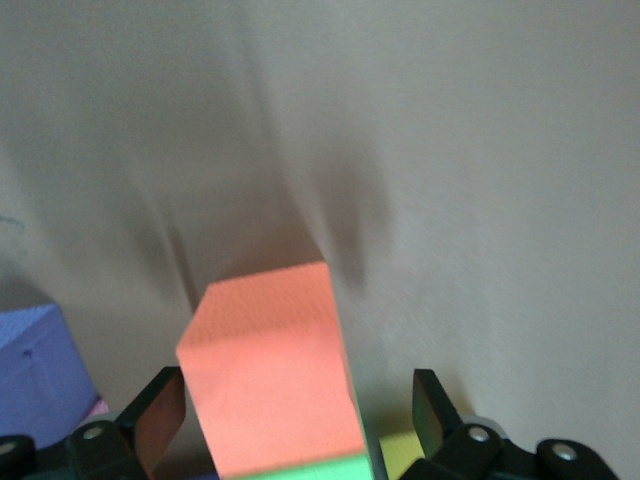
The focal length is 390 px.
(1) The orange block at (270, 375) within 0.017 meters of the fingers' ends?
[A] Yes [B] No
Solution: [B] No
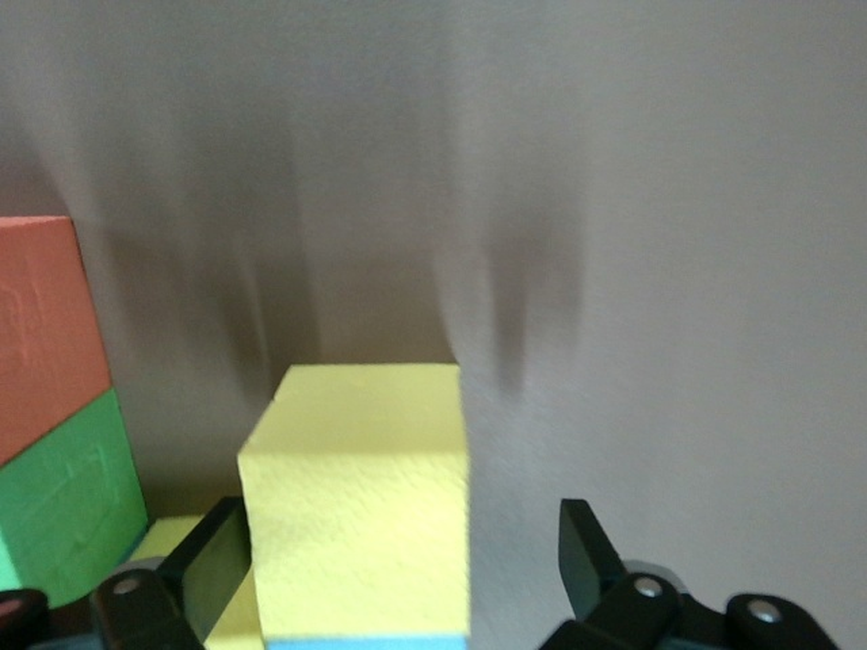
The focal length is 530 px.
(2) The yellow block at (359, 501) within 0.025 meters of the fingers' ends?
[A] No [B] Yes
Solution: [A] No
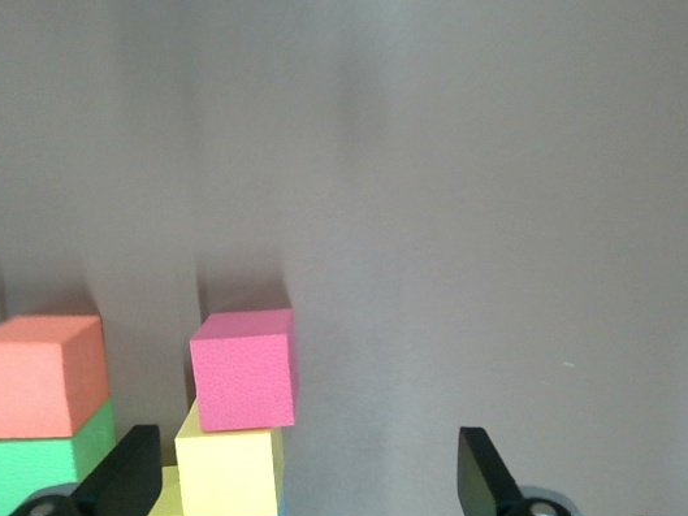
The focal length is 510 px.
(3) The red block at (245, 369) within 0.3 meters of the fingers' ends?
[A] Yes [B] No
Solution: [A] Yes
